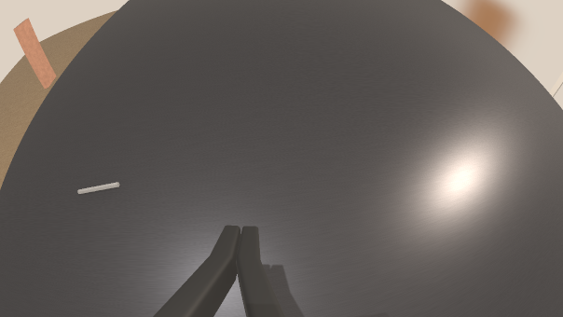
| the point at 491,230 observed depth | 15 cm |
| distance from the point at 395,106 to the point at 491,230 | 15 cm |
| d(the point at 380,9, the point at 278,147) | 45 cm |
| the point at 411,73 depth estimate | 28 cm |
